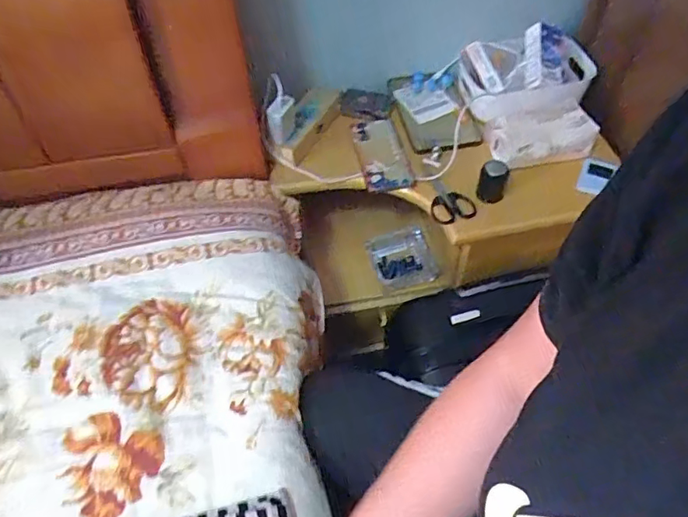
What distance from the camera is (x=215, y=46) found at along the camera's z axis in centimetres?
68.9

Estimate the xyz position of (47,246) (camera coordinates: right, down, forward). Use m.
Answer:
(-0.389, -0.016, 0.694)

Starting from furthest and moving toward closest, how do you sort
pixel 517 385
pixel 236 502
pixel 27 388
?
pixel 27 388, pixel 236 502, pixel 517 385

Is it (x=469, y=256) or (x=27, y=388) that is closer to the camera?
(x=27, y=388)

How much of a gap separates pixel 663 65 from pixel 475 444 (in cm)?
67.9

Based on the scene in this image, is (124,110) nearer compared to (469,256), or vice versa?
(124,110)

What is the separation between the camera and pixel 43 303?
0.651 meters

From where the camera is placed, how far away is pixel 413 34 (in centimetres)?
88.4

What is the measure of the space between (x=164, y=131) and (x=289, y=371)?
408 mm

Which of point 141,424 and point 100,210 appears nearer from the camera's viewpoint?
point 141,424

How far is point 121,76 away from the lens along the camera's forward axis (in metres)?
0.662

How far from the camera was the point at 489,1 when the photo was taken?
0.867m

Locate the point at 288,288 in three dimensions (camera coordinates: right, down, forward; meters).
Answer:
(-0.072, 0.039, 0.685)

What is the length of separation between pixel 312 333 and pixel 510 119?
18.58 inches

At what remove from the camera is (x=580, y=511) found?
0.235 meters

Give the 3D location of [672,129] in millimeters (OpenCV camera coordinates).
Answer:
(152, -60, 245)

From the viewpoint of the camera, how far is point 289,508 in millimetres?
515

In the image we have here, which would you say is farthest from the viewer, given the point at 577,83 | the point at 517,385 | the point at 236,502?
the point at 577,83

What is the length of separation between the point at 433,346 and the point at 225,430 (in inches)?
12.15

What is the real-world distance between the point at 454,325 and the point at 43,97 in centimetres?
61.9

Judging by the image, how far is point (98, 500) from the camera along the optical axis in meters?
0.522

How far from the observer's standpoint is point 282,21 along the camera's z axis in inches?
26.62

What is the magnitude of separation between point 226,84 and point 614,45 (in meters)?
0.609
